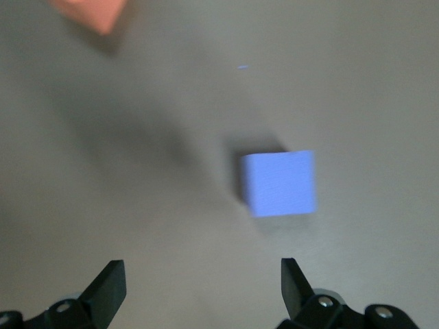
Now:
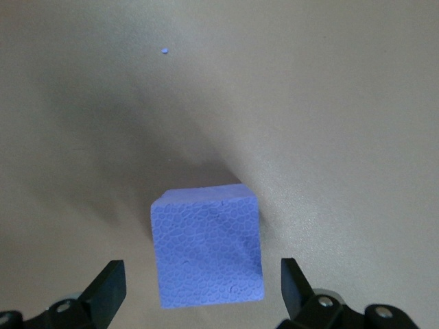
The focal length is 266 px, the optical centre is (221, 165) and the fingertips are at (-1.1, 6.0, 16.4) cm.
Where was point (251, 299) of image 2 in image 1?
[307, 211]
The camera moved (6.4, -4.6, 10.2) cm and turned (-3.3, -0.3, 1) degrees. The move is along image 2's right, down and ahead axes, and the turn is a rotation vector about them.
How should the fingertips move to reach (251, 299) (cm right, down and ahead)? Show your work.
Same point in image 1: (307, 211)
Lens distortion: small
Corrected for the turn = (307, 211) rotated by (3.3, 0.3, -1) degrees = (308, 194)
Disparity in y = 194 − 299 = -105 px
Pixels from centre = 194 − 165 = 29 px
Depth = (focal length × move down − pixels from centre × move ahead) / disparity = (266 × (-4.6) − 29 × 10.2) / (-105) = (-1223.6 − 295.8) / (-105) = -1519.4 / (-105) = 14.5 cm
Right of the camera = (x − centre x) × depth / focal length = (251 − 221) × 14.5 / 266 = 1.6 cm
Down from the camera = (y − centre y) × depth / focal length = (299 − 165) × 14.5 / 266 = 7.3 cm
From the fingertips = (right, down, depth) − fingertips = (1.6, 7.3, 14.5) − (-1.1, 6.0, 16.4) = (2.7, 1.3, -1.9) cm
Between the fingers? maybe
